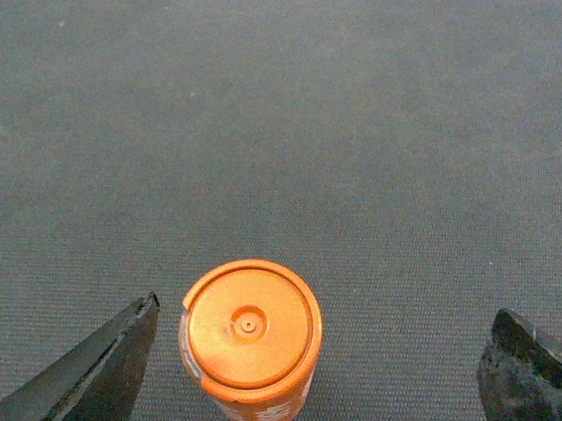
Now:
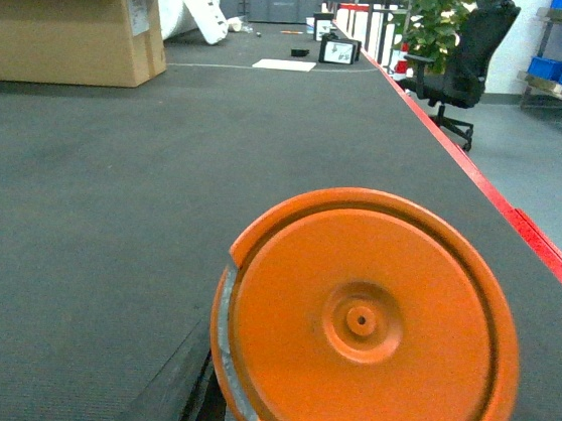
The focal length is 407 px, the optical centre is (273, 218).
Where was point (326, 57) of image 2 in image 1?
out of view
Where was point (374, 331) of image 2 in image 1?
moved
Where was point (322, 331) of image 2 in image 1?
moved
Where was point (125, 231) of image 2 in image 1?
[114, 167]
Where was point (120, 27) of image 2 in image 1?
out of view
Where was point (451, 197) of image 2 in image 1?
out of view
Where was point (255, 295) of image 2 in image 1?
moved
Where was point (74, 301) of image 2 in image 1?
[31, 355]
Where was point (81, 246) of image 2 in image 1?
[36, 207]
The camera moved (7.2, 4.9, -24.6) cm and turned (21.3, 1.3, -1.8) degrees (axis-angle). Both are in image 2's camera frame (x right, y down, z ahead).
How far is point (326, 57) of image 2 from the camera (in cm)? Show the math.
Match in image 1: out of view, so can't triangulate
Depth ≈ 154.8 cm
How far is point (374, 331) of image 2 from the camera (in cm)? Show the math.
Match in image 1: it moved, so can't triangulate
Depth ≈ 6.7 cm
